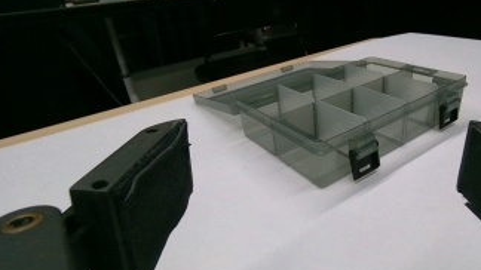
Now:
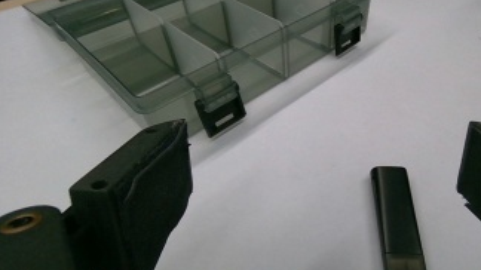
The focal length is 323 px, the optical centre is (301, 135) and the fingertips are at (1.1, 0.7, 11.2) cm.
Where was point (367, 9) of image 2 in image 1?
[461, 96]
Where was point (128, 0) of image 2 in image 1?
[282, 87]
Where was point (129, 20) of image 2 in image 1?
[278, 102]
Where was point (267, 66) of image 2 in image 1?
[386, 135]
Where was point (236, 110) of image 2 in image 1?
[372, 162]
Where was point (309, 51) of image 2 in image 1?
[416, 126]
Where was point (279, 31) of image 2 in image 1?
[404, 107]
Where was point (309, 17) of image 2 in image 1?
[423, 98]
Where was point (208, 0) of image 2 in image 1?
[338, 88]
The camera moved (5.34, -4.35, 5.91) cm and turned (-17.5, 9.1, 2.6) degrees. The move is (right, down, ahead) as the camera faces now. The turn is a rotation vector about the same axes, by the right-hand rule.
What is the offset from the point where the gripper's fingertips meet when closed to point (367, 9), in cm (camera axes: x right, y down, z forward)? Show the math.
Match in image 1: (461, 96)
Lens distortion: small
Without the rotation = (461, 96) rotated by (17.5, -9.1, -2.6) degrees = (408, -12)
Shift in x = 408 - 367 = 41 px
Pixels from centre = 408 - 301 = 107 px
Depth = (focal length * move right - pixels from centre * move ahead) / shift = (323 * 5.34 - 107 * 5.91) / 41 = (1724.82 - 632.37) / 41 = 1092.45 / 41 = 26.6 cm
Right of the camera = (x - centre x) * depth / focal length = (367 - 301) * 26.6 / 323 = 5.4 cm
Down from the camera = (y - centre y) * depth / focal length = (9 - 135) * 26.6 / 323 = -10.4 cm
From the fingertips = (right, down, depth) - fingertips = (5.4, -10.4, 26.6) - (1.1, 0.7, 11.2) = (4.3, -11.1, 15.4) cm
If I closed now, would that point be between the fingertips? no
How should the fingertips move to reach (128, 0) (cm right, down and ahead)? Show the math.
Match in image 1: (282, 87)
Lens distortion: small
Without the rotation = (282, 87) rotated by (17.5, -9.1, -2.6) degrees = (220, -23)
Shift in x = 220 - 128 = 92 px
Pixels from centre = 220 - 301 = -81 px
Depth = (focal length * move right - pixels from centre * move ahead) / shift = (323 * 5.34 - (-81) * 5.91) / 92 = (1724.82 - (-478.71)) / 92 = 2203.53 / 92 = 24.0 cm
Right of the camera: about -13.1 cm
Down from the camera: about -10.1 cm
From the fingertips = (right, down, depth) - fingertips = (-13.1, -10.1, 24.0) - (1.1, 0.7, 11.2) = (-14.2, -10.8, 12.8) cm
If I closed now, would that point be between the fingertips? no
